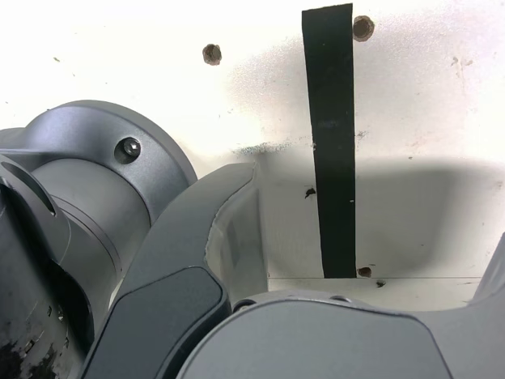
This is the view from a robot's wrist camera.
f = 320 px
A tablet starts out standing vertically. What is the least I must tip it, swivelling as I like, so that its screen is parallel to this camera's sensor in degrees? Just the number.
58
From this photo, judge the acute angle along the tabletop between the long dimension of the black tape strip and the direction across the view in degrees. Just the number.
80
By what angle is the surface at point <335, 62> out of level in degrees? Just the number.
0
